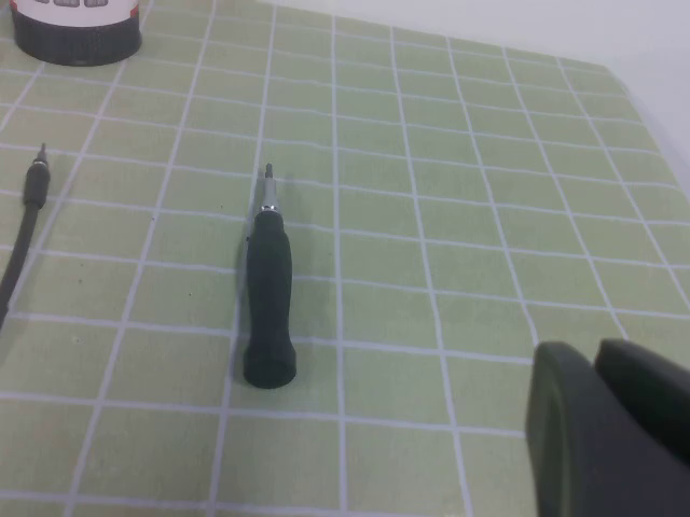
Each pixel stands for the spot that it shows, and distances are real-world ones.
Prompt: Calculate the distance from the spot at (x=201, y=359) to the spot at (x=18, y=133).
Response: 19 centimeters

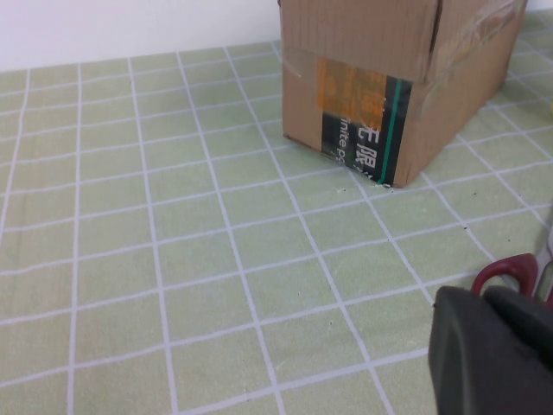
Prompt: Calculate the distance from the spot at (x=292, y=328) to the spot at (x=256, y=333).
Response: 2 centimeters

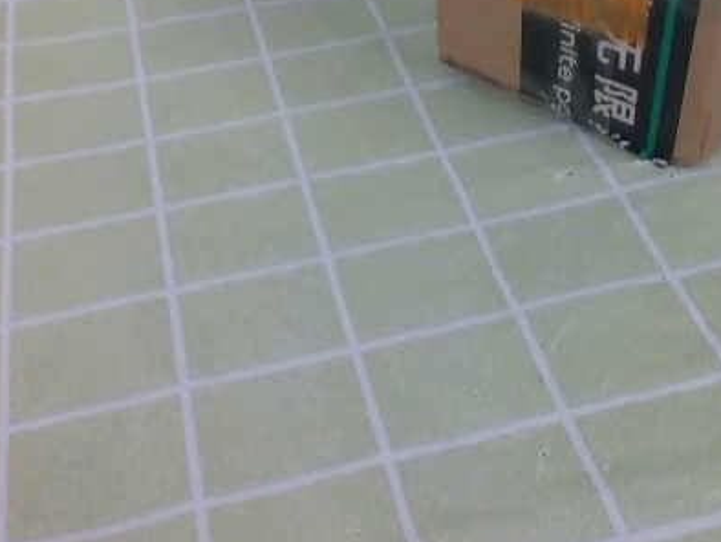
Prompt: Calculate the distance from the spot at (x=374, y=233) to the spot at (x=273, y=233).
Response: 3 centimeters

